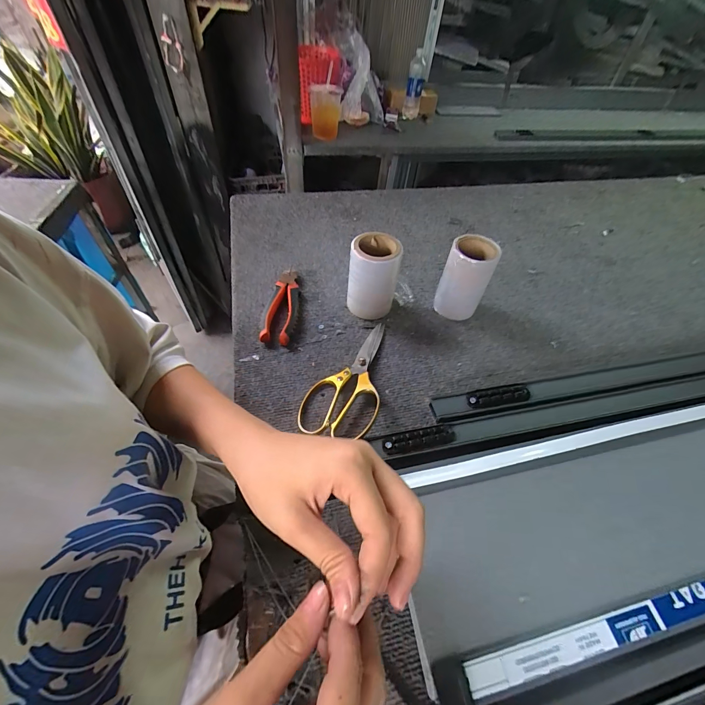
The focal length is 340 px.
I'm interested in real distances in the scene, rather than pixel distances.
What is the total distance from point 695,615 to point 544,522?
0.407 feet

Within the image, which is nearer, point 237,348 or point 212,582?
point 212,582

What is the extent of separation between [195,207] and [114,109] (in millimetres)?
387

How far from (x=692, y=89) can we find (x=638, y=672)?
2426mm

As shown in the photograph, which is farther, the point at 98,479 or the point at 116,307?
the point at 116,307

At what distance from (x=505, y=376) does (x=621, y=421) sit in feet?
0.420

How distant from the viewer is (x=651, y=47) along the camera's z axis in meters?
1.406

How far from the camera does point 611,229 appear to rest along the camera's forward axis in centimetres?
68.6

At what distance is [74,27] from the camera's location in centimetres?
87.0

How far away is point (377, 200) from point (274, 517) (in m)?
0.651

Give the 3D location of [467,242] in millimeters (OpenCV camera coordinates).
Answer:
(154, -147, 454)

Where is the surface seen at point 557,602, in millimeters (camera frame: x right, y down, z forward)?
(166, 203, 275)

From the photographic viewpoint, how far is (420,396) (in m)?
0.413

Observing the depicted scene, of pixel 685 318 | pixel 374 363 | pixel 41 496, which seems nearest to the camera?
pixel 41 496

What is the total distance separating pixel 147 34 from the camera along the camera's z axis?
3.175 feet

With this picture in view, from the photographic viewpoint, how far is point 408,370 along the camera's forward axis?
437 millimetres

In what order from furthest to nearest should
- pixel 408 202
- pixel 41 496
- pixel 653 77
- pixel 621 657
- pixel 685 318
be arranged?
pixel 653 77, pixel 408 202, pixel 685 318, pixel 621 657, pixel 41 496

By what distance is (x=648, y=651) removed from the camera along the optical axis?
263mm

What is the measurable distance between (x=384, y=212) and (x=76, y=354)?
0.579 m

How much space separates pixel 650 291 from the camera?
0.567 meters

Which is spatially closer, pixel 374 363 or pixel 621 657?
pixel 621 657

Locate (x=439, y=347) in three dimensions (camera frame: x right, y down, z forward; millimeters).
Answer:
(119, -6, 463)

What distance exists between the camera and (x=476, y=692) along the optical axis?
0.788ft
